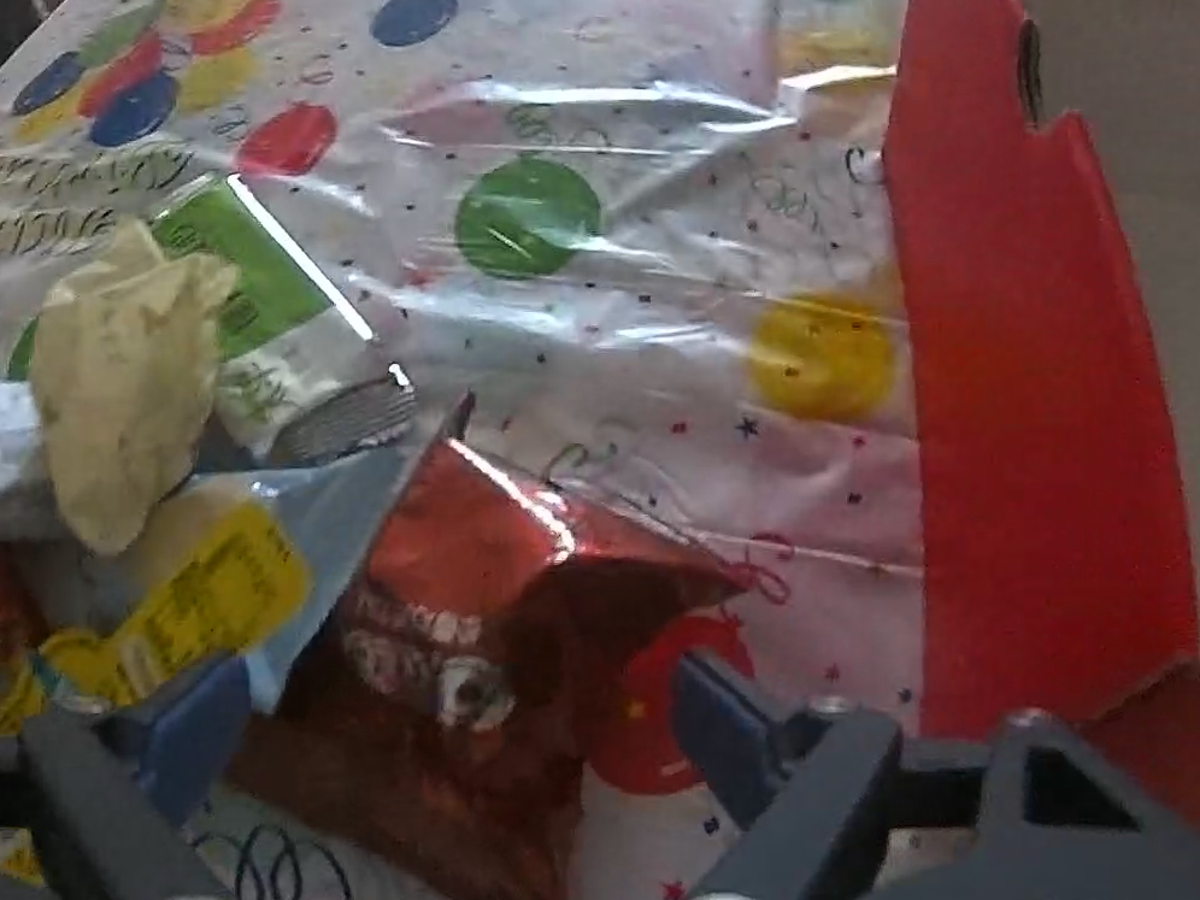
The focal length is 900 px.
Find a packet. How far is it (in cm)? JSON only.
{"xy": [427, 735], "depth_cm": 15.6}
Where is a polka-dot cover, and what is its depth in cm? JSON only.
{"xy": [568, 115], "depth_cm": 29.5}
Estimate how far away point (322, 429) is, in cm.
23.0
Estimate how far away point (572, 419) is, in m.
0.23
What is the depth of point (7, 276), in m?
0.31
